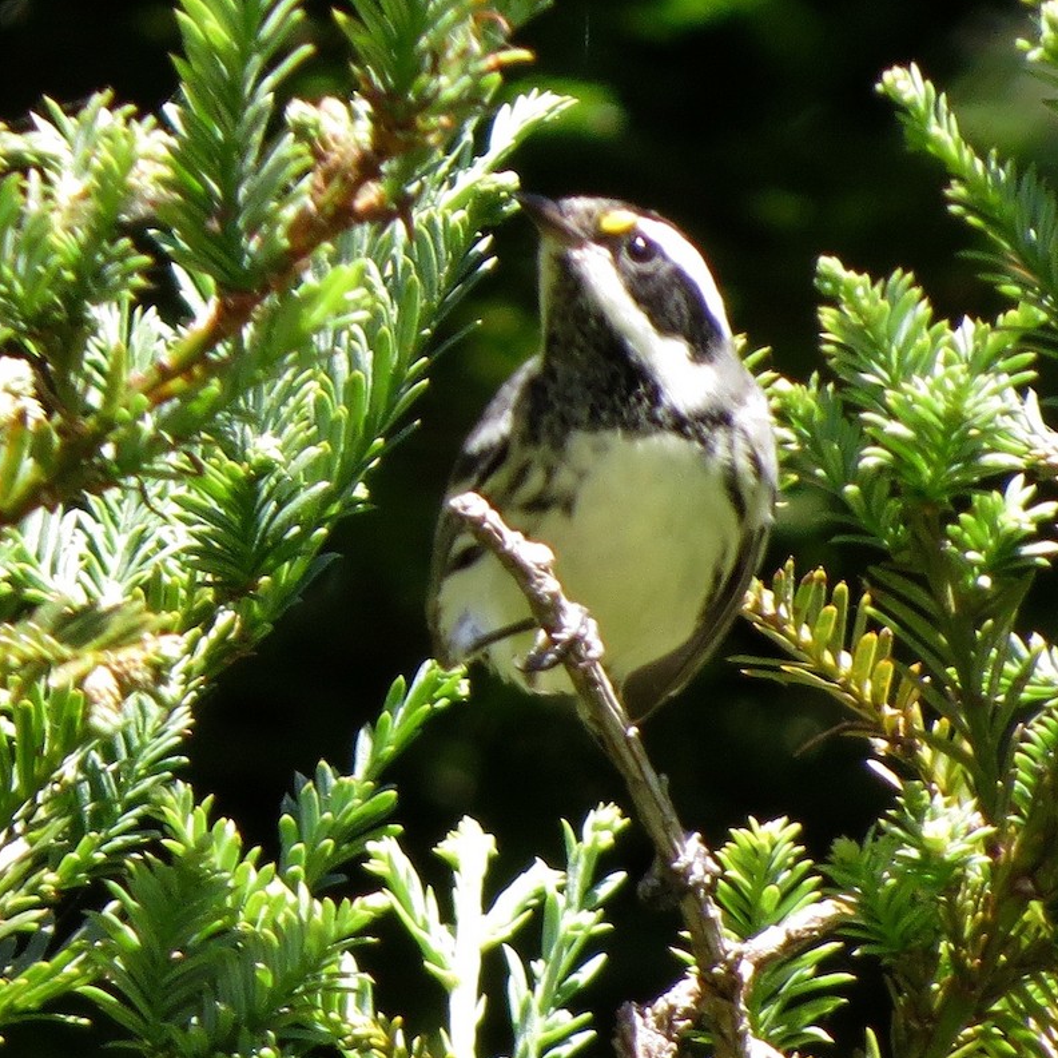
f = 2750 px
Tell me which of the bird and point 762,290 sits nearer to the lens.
the bird
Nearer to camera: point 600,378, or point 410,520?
point 600,378
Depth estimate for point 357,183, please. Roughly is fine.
24 centimetres
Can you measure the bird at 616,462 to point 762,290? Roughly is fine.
12 centimetres
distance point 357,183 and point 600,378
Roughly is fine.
18 centimetres
